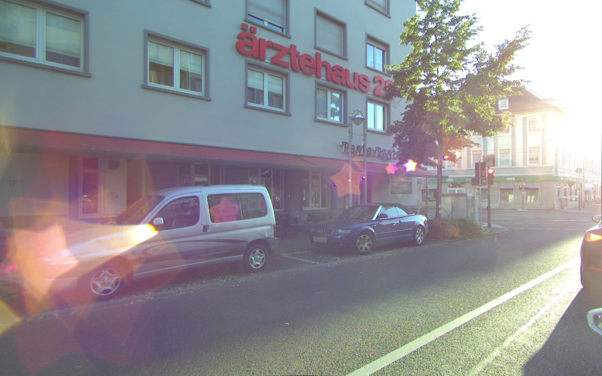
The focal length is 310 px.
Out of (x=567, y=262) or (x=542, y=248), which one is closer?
(x=567, y=262)

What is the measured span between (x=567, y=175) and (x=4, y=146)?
166 ft

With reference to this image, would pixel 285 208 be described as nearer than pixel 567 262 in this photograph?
No

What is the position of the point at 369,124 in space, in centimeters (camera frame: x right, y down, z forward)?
(349, -334, 1624)

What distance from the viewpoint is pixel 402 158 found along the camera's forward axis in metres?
13.8

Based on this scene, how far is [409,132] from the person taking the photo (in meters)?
13.3

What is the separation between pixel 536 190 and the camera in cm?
3602

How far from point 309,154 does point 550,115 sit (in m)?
36.8

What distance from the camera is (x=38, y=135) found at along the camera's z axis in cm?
709

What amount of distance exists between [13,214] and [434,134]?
49.1 feet

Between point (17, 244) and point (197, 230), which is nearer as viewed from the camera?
point (197, 230)

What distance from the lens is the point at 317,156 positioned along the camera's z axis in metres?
13.2

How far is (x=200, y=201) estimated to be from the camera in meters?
5.70

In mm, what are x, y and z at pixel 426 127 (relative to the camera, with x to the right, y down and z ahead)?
(5135, -2527, 12841)

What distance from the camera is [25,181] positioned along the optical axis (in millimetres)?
7556

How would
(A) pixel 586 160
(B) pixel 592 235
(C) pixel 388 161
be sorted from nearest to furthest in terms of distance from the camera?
(B) pixel 592 235
(C) pixel 388 161
(A) pixel 586 160

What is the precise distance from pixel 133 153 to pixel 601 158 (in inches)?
2979

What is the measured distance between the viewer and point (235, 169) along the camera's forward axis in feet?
36.1

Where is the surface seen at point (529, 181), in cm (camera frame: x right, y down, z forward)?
(2638, -93, 3603)

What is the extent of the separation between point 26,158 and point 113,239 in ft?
16.6

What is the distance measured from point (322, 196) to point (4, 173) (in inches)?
422

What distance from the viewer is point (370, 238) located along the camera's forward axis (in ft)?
27.8

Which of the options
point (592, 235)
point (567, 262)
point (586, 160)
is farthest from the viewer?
point (586, 160)
